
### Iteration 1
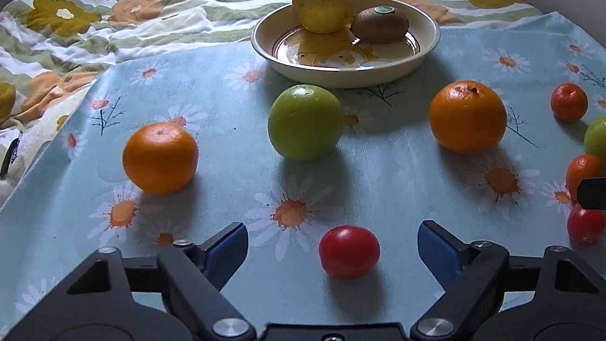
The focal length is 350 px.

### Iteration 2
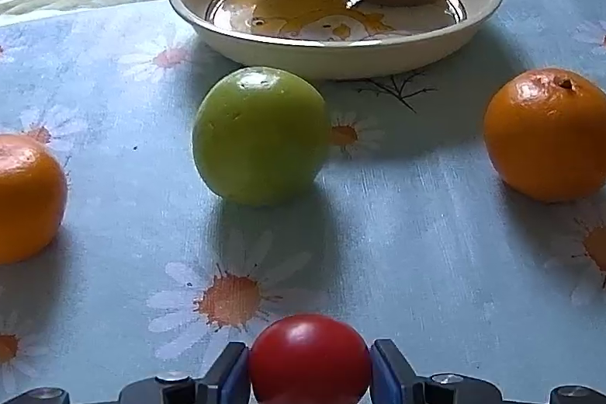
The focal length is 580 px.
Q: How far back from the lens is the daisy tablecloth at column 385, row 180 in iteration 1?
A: 9.5 inches

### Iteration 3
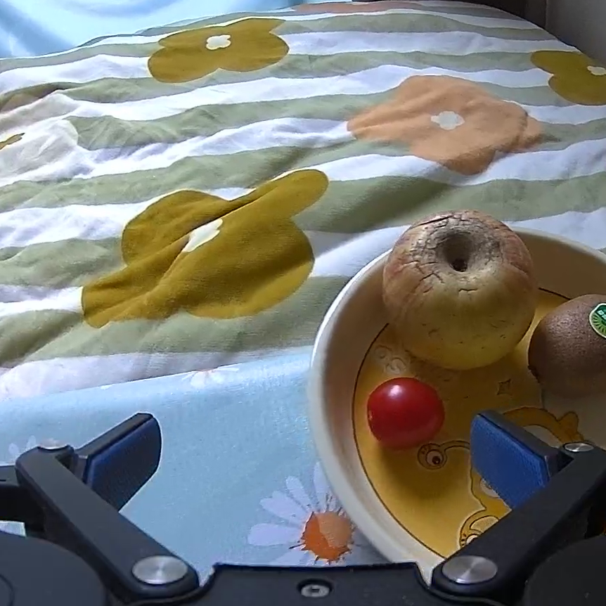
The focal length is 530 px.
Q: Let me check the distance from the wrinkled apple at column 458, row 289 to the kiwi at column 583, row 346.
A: 2.7 inches
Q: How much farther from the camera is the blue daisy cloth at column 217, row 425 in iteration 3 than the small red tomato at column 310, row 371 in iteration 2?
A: 4.1 inches
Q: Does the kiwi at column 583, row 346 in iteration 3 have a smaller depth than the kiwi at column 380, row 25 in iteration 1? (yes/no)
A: yes
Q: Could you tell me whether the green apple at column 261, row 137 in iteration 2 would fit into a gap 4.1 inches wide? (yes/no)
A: yes
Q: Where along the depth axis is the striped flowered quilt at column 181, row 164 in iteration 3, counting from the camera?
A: 27.1 inches
